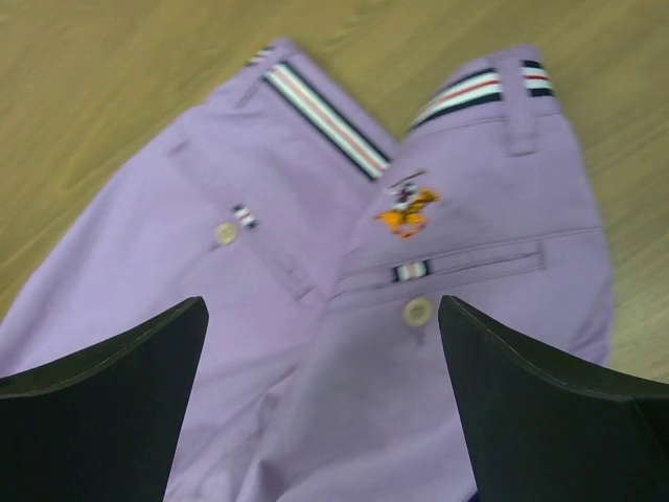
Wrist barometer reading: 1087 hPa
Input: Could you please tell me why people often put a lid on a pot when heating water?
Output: A lid keeps the heat in, so the water boils sooner.
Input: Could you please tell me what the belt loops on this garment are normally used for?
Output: They are normally used to hold a belt in place around the waist.
Input: How far back from the lens is the striped waistband at x=324, y=115? Report lengths in meters. Roughly is fine. Just the number.
Output: 0.26
Input: Pixel x=483, y=474 is how far from the camera? Report lengths in meters. Roughly is fine. Just the number.
Output: 0.11
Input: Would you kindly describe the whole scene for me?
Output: A light purple garment that looks like a pair of trousers lies on a brown, wood-look surface. It has striped bands at the top, buttoned pockets and a small orange embroidered figure. Two dark gripper jaws reach in from the lower left and lower right.
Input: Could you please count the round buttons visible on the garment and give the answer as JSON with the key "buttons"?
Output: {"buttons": 2}
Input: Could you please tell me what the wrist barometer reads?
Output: 1087 hPa
Input: How far from the camera would you say the trousers at x=345, y=345 is? Report lengths in meters. Roughly is fine. Just the number.
Output: 0.20
